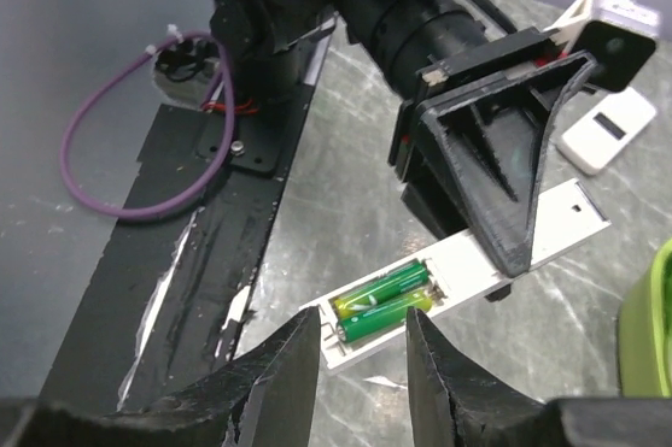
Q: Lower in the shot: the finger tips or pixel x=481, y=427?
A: pixel x=481, y=427
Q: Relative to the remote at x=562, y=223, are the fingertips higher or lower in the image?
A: lower
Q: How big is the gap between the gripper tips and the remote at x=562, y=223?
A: 125 mm
